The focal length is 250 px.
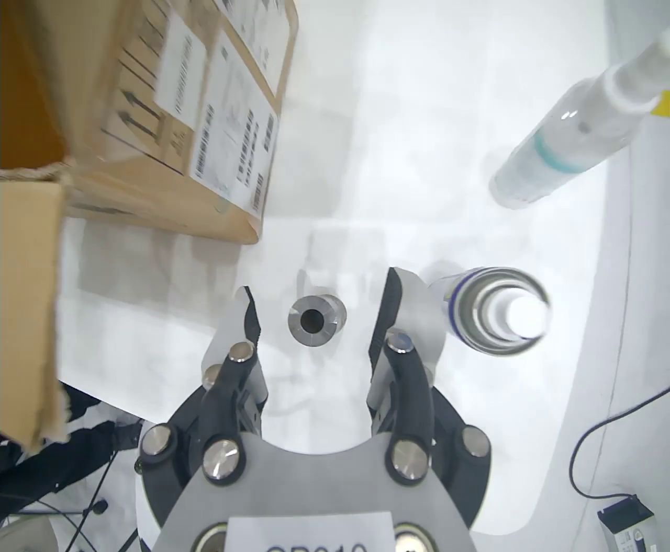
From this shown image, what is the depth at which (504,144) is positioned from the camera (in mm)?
206

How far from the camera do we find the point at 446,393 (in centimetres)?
21.3

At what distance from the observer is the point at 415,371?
7.3 centimetres

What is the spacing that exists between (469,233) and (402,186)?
2.77 inches

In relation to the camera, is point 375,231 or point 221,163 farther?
point 375,231

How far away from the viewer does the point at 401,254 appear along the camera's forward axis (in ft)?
0.73

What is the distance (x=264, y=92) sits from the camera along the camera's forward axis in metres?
0.20

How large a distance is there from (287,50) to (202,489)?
0.32 m

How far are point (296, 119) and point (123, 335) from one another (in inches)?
12.05

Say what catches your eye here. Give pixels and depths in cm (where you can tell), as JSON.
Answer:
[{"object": "upright spray can", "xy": [497, 314], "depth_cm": 10.5}, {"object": "white cap", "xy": [525, 317], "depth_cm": 9.8}, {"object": "short metal cylinder", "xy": [315, 326]}]

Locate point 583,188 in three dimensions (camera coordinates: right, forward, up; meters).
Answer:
(0.211, 0.192, 0.072)

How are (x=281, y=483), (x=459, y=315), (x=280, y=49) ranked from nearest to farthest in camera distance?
(x=281, y=483), (x=459, y=315), (x=280, y=49)

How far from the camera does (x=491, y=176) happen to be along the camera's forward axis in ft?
0.68

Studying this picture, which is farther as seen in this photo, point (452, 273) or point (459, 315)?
point (452, 273)

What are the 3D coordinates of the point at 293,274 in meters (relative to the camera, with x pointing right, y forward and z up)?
(-0.033, 0.246, 0.000)

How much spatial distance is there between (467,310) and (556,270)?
0.465 ft

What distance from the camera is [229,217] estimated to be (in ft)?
0.63

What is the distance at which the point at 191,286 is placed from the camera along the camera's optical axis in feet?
0.89
